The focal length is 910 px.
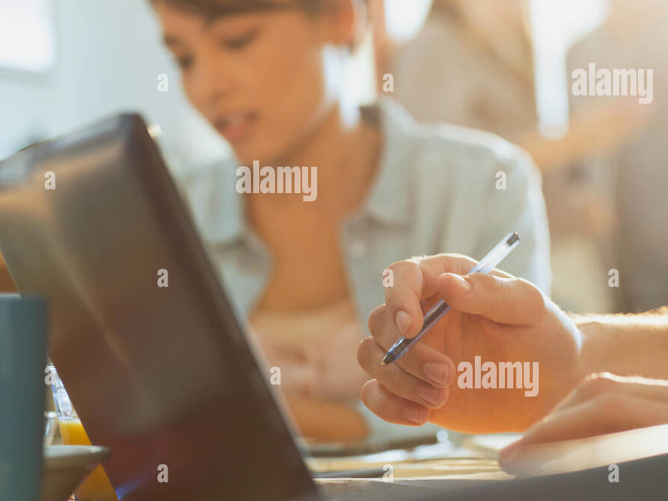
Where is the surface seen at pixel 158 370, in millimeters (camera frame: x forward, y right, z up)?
(369, -72, -49)

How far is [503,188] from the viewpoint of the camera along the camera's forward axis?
1.40 meters

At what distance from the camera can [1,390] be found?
0.34 metres

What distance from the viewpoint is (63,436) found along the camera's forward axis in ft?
1.79

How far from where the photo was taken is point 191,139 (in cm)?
332

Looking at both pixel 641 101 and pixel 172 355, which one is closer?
pixel 172 355

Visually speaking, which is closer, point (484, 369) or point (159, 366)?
point (159, 366)

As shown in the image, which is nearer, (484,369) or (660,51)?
(484,369)

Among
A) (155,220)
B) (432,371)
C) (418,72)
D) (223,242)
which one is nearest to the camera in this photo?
(155,220)

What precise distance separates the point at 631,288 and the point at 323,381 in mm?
1638

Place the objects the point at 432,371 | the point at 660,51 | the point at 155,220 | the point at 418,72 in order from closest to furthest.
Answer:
the point at 155,220 < the point at 432,371 < the point at 660,51 < the point at 418,72

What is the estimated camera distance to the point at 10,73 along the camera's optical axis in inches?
93.2

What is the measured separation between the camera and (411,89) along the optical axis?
2.98 m

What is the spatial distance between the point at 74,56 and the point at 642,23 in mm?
1623

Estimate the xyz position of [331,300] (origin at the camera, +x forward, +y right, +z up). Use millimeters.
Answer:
(1411, -4, -77)

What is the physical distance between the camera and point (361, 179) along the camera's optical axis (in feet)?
4.91

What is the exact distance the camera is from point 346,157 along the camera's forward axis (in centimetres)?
152

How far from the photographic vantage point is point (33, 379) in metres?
0.35

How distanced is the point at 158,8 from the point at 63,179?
3.15 feet

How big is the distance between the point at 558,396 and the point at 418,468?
0.44ft

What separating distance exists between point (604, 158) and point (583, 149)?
0.16 m

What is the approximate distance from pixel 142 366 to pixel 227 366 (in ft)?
0.17

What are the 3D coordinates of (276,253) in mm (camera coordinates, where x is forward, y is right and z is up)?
(1464, -92, -5)
